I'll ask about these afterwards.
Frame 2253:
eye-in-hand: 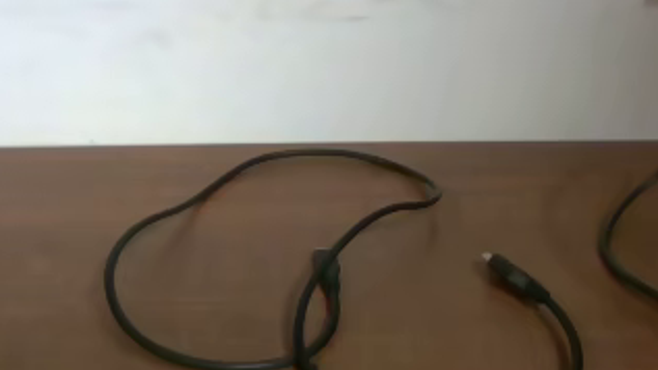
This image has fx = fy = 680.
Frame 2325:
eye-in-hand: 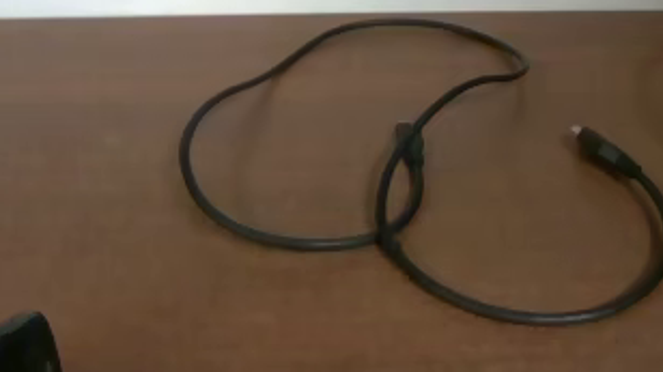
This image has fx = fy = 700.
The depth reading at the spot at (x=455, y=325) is 32.1 cm.
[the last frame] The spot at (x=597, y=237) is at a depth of 36.0 cm.
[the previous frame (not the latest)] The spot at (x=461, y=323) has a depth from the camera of 39.3 cm.
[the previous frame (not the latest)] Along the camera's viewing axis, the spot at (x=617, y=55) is 61.0 cm out.
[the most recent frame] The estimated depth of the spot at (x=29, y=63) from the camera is 55.6 cm.
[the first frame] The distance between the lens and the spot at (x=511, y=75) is 61.2 cm.
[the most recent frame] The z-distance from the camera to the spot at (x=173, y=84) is 51.7 cm.
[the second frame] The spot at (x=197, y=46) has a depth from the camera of 56.9 cm.
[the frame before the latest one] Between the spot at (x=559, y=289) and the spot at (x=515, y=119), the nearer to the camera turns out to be the spot at (x=559, y=289).
